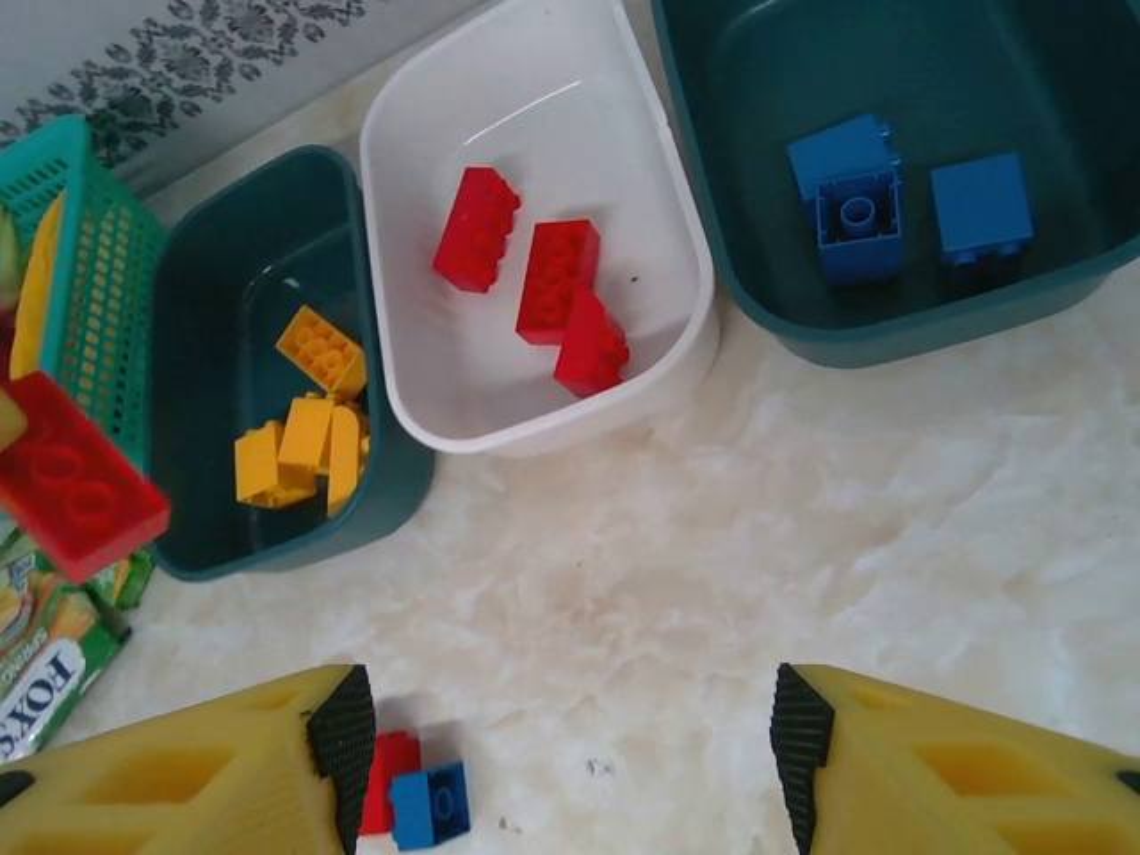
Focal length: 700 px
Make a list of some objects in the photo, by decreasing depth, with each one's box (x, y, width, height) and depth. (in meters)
1. dark green plastic bin: [150, 146, 285, 435], 0.470 m
2. green candy packet: [0, 531, 128, 233], 0.452 m
3. green plastic basket: [0, 116, 166, 351], 0.439 m
4. white plastic bin: [362, 0, 356, 456], 0.420 m
5. yellow toy brick: [276, 306, 91, 95], 0.419 m
6. yellow toy brick: [235, 420, 82, 89], 0.401 m
7. yellow toy brick: [278, 394, 57, 82], 0.393 m
8. red toy brick: [433, 166, 87, 126], 0.388 m
9. yellow toy brick: [328, 406, 41, 111], 0.382 m
10. red toy brick: [517, 219, 83, 127], 0.371 m
11. red toy brick: [360, 730, 62, 105], 0.340 m
12. red toy brick: [554, 290, 77, 109], 0.334 m
13. blue toy brick: [388, 762, 82, 89], 0.317 m
14. blue toy brick: [787, 114, 114, 98], 0.305 m
15. dark green plastic bin: [654, 0, 486, 367], 0.300 m
16. blue toy brick: [816, 169, 89, 118], 0.298 m
17. blue toy brick: [932, 153, 103, 114], 0.277 m
18. red toy brick: [0, 372, 171, 212], 0.215 m

